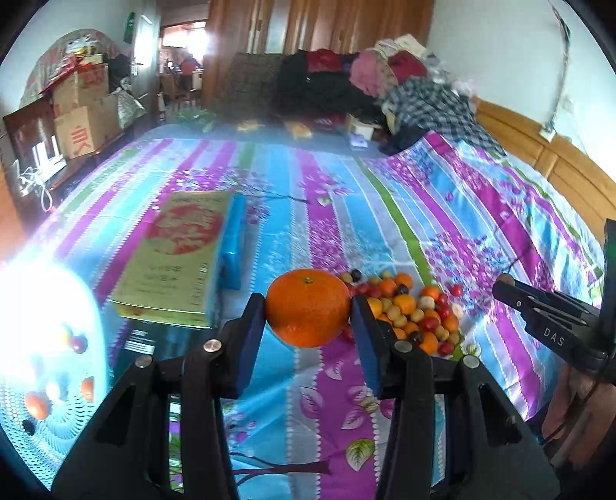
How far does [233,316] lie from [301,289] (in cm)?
27.0

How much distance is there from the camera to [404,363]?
0.067m

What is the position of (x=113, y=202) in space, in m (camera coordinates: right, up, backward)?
(-0.521, 0.116, -0.485)

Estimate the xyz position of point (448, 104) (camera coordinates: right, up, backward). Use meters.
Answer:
(0.766, 0.742, -0.916)

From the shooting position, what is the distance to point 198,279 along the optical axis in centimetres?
24.3

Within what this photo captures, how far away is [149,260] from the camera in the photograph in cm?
24.9

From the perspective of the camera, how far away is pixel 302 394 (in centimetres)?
26.8

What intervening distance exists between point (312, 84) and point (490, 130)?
1166mm

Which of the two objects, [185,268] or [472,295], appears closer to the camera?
[185,268]

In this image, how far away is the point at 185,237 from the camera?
28.9cm

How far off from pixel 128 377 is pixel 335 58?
178.4 cm

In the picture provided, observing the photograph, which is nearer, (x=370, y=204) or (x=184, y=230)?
(x=184, y=230)

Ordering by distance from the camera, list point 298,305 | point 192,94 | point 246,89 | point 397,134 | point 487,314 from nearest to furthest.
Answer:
1. point 298,305
2. point 487,314
3. point 397,134
4. point 246,89
5. point 192,94

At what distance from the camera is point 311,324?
101 millimetres

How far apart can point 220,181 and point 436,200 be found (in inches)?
30.02

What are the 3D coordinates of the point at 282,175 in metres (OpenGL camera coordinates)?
(-0.068, 0.220, -0.724)

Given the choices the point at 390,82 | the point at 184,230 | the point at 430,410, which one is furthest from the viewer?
the point at 390,82

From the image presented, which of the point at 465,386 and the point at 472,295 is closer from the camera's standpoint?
the point at 465,386

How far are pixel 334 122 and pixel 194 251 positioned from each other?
59.09 inches

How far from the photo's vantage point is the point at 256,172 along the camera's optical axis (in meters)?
0.709

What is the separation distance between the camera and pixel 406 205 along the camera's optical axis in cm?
72.0

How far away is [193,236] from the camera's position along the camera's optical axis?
293 millimetres

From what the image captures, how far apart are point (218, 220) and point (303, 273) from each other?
0.811ft
